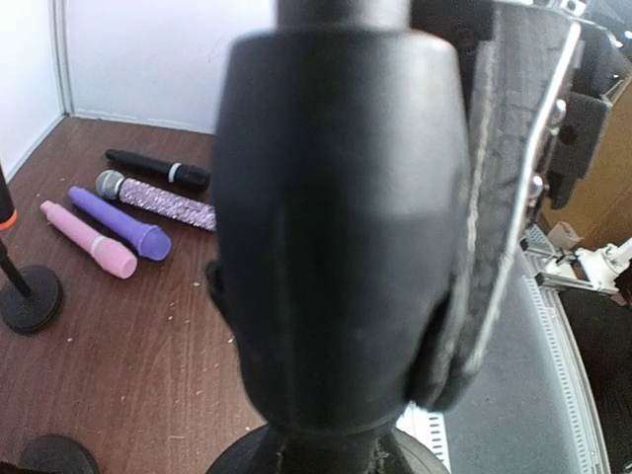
### Which is closer to the camera if you compare point [53, 322] and point [67, 119]?
point [53, 322]

### Looking at this photo, what's the depth of point [513, 290]? Write numbers in words.
sixty-seven centimetres

### what depth is point [85, 309] at
Write numbers in words.
thirty-eight centimetres

### how much deeper in the frame is point [212, 325] than point [160, 414]
Write numbers in words.
ten centimetres

### How far back from the lens is point [457, 446]? Write numbers in words.
forty-one centimetres

### Please give distance of point [160, 414] from point [53, 322]. Write numbers in words.
twenty centimetres

